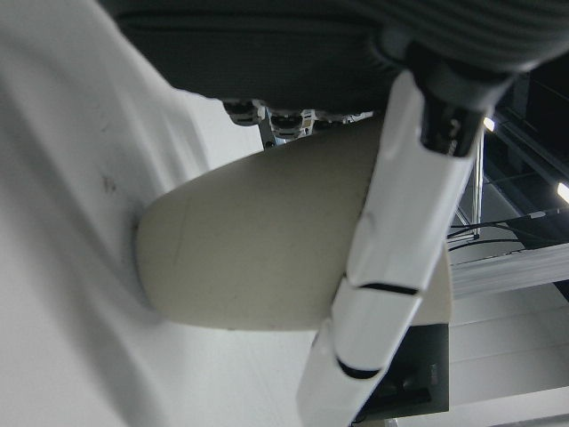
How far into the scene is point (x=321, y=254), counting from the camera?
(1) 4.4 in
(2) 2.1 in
1
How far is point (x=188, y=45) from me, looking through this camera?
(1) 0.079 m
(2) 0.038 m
1
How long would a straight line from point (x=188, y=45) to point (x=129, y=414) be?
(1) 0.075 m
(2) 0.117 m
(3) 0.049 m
2
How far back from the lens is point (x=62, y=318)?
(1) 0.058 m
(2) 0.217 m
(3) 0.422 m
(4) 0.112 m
4
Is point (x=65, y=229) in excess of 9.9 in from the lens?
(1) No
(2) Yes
1
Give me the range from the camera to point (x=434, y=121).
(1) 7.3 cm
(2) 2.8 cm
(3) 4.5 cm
1
